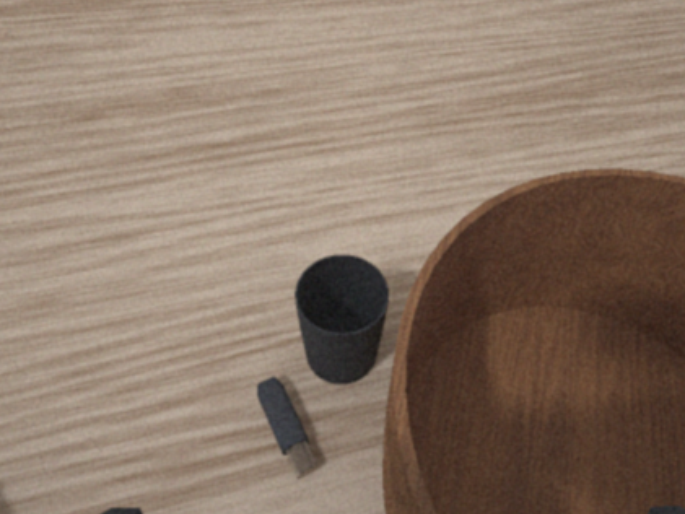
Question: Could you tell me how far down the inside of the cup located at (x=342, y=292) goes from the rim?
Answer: 6 cm

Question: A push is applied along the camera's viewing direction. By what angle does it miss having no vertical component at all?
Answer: 55°

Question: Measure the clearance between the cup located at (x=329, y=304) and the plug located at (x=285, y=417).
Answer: 2 cm

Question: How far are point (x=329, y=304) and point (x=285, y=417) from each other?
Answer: 7 cm

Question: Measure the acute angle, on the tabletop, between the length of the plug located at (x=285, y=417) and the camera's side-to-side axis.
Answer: 64°

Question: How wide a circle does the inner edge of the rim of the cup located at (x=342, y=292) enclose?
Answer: 5 cm

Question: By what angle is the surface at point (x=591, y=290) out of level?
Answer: 87°

